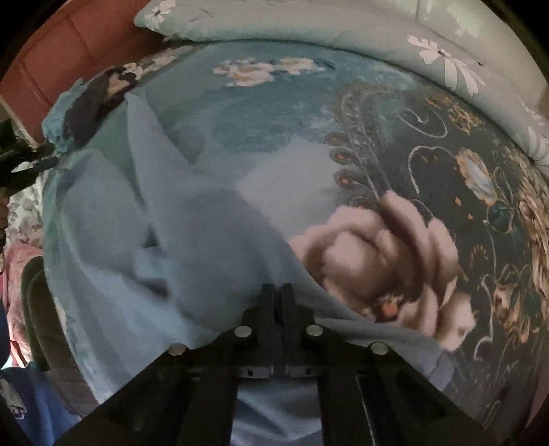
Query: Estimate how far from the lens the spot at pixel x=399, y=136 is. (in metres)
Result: 0.182 metres, roughly.
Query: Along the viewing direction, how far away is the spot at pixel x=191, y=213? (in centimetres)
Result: It's 14.3 centimetres away.
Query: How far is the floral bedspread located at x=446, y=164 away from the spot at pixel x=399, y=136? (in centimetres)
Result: 6.2 centimetres or so.
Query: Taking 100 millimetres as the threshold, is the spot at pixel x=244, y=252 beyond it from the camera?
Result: Yep
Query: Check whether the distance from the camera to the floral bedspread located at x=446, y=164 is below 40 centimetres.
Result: Yep
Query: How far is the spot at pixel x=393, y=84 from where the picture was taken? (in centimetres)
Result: Roughly 22.6 centimetres from the viewpoint.
